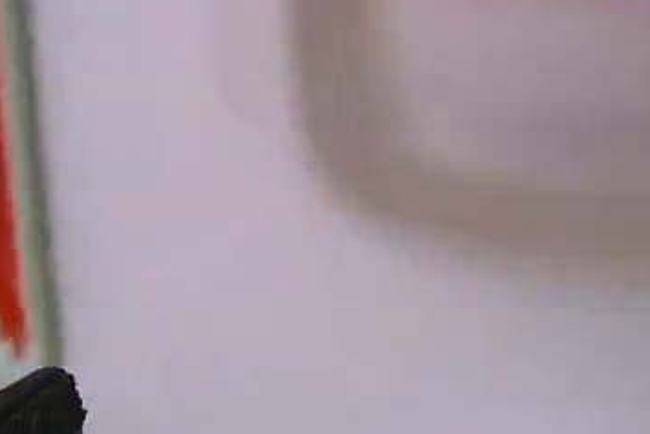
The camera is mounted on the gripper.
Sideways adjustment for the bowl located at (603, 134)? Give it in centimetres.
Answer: 5.3cm to the right.
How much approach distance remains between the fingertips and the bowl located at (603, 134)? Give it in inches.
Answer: 4.9in.
